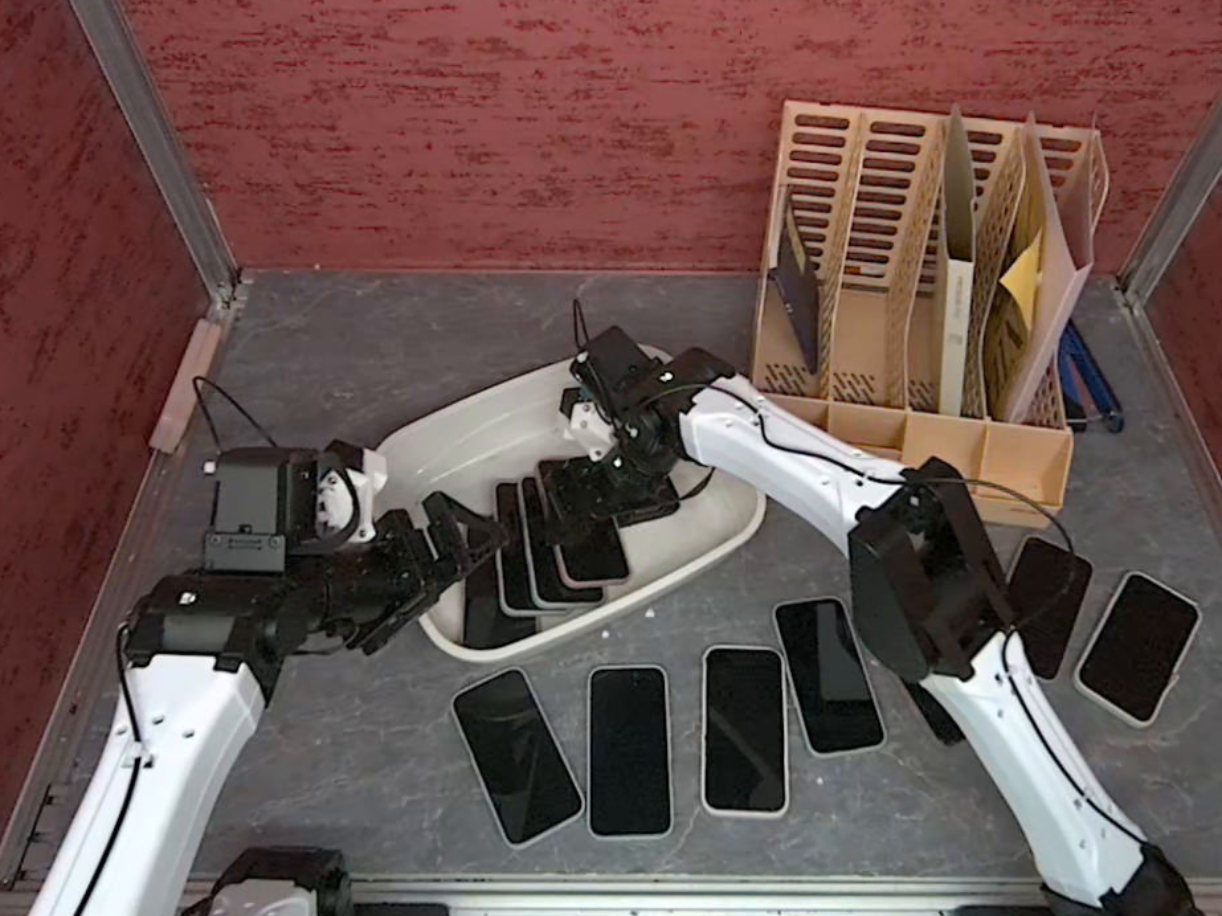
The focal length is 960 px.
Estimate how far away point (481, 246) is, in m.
1.243
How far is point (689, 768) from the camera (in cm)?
84.9
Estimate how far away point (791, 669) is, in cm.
89.9
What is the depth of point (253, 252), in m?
1.248
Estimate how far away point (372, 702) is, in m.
0.887
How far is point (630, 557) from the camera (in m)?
0.977
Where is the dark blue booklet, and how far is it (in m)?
(795, 277), 1.135 m
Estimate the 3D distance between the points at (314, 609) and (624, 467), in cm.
31.5
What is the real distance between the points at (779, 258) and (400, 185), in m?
0.476
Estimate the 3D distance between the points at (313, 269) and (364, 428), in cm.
28.7
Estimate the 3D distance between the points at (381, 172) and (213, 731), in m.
0.784
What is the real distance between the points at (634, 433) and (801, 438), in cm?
14.3
